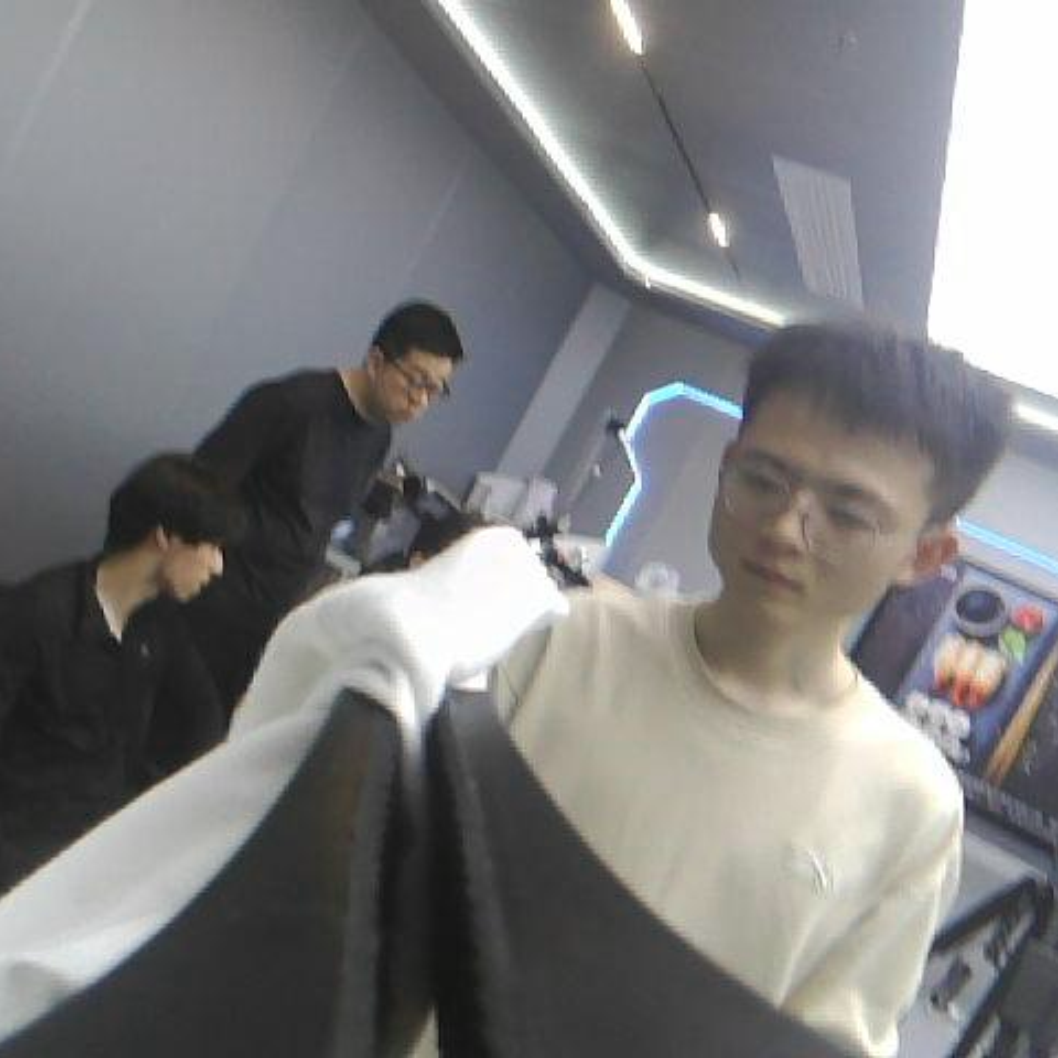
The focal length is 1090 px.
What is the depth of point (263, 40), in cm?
305.2
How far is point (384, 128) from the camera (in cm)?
368.4
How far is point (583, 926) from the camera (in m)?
0.074
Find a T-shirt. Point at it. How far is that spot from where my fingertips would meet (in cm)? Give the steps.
Where the fingertips would meet: at (413, 764), depth: about 12.2 cm
T-shirt: at (303, 457), depth: about 224.7 cm
Ahead = object depth - fingertip depth = 224.7 - 12.2 = 212.5 cm
Right of the fingertips: about -20.4 cm
Down from the fingertips: about -7.4 cm
Total distance = sqrt(ahead^2 + right^2 + down^2) = sqrt(212.5^2 + (-20.4)^2 + (-7.4)^2) = 213.6 cm
